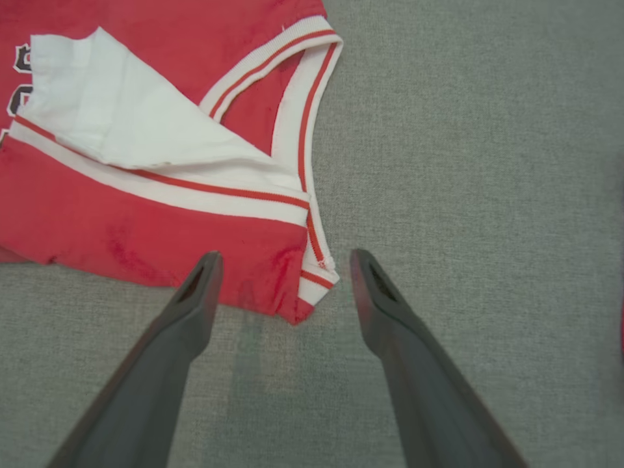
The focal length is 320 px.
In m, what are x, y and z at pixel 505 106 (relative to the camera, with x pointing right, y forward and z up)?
(0.114, 0.201, 0.075)

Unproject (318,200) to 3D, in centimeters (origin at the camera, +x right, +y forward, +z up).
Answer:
(0.3, 17.4, 1.8)

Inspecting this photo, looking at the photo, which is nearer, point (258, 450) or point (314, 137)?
point (258, 450)

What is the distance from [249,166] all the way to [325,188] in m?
0.043

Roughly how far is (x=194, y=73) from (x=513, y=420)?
249 mm

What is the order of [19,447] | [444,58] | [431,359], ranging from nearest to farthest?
[431,359] → [19,447] → [444,58]

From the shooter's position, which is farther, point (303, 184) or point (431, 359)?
point (303, 184)

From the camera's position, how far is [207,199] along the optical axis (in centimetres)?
15.5

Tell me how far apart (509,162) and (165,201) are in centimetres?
18.8

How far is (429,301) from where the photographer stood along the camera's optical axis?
16.7cm

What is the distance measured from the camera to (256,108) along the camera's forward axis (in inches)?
7.14

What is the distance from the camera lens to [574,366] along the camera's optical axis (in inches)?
6.59

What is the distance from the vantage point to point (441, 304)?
0.167 meters

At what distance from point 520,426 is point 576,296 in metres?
0.071

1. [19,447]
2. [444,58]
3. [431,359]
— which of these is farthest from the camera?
[444,58]

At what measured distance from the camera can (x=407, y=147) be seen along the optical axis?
0.187 m

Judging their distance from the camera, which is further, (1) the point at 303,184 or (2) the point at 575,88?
(2) the point at 575,88

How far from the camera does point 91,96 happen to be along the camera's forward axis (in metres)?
0.154

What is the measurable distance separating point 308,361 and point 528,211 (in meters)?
0.141

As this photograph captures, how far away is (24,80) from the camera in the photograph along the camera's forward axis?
0.579 feet

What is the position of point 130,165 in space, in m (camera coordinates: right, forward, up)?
(-0.089, 0.148, 0.034)

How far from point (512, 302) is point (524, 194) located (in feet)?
0.197

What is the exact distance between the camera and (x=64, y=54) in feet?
0.514
